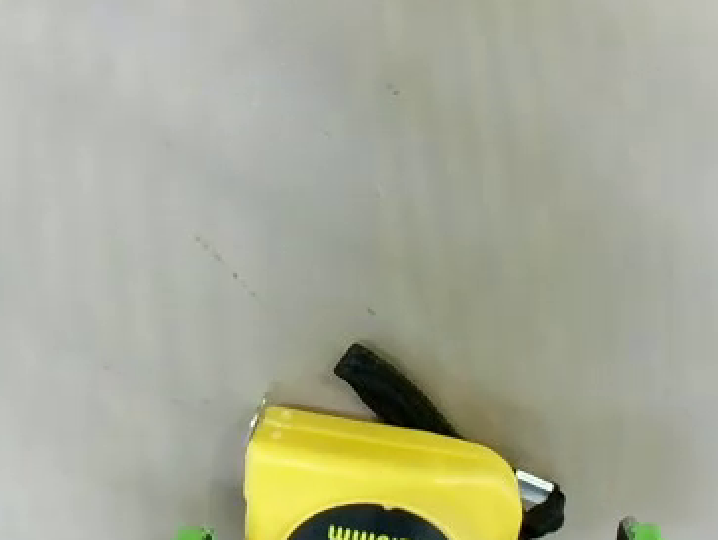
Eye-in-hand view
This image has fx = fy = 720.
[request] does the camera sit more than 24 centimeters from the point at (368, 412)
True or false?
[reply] false
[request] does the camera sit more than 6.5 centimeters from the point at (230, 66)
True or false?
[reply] true
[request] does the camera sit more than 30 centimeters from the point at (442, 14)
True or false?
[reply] false
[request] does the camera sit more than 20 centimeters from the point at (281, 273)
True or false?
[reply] false
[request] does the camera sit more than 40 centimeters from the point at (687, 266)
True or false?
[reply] false
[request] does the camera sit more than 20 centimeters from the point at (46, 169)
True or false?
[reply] false
